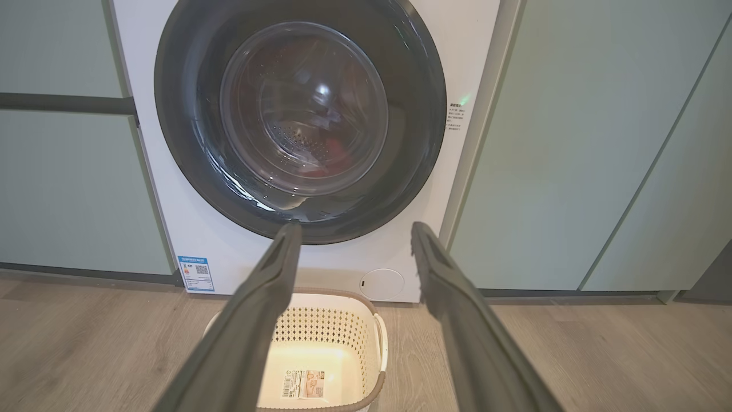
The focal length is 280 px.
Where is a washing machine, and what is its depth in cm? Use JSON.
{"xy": [303, 96], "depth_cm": 50.7}
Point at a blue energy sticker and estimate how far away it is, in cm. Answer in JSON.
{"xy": [194, 265], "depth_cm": 65.9}
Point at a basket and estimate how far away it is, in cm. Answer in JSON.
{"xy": [323, 375], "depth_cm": 57.1}
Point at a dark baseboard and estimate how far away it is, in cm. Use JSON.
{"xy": [166, 279], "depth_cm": 69.1}
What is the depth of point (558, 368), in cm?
63.8
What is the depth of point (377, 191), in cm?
53.9
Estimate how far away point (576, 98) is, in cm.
51.3
